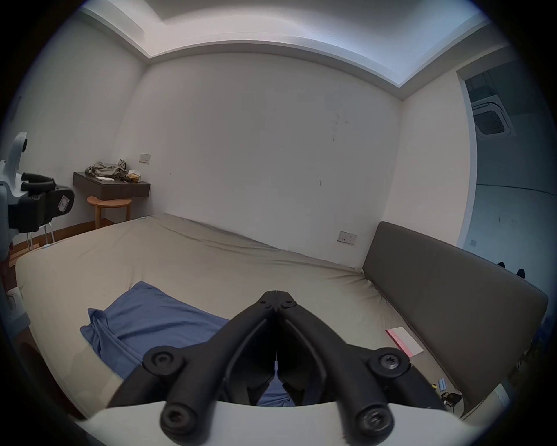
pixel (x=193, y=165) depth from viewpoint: 1.32 m
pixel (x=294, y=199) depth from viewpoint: 1.35 m
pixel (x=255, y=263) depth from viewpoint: 1.02 m
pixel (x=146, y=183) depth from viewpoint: 1.30 m
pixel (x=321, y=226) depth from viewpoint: 1.38 m
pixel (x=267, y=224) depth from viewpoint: 1.39 m
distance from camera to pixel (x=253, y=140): 1.27 m
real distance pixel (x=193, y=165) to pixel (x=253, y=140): 0.59 m
